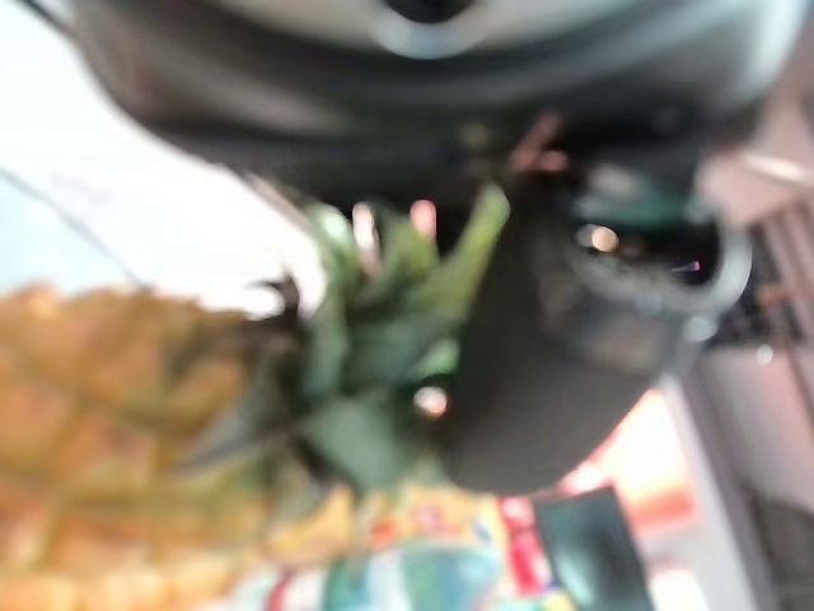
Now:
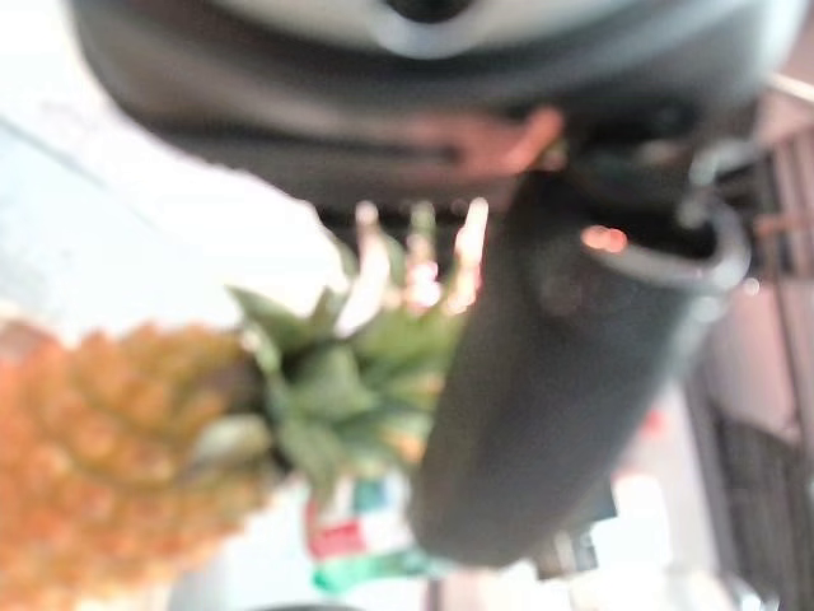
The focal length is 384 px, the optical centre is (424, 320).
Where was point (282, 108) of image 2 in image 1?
on the gripper
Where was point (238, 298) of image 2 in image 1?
moved
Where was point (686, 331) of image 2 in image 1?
on the gripper
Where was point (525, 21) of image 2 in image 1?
on the gripper
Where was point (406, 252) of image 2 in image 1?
moved
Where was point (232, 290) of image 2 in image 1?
moved
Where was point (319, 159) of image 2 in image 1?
on the gripper
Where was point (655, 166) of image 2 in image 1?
on the gripper
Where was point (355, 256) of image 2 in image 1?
moved
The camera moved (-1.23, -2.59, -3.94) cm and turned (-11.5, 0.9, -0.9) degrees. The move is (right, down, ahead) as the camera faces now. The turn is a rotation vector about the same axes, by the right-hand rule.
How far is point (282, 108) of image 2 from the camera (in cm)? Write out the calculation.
In image 1: it moves with the camera, so can't triangulate
Estimated depth ≈ 5.2 cm
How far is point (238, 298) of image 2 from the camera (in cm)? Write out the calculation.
In image 1: it moved, so can't triangulate
Estimated depth ≈ 12.5 cm
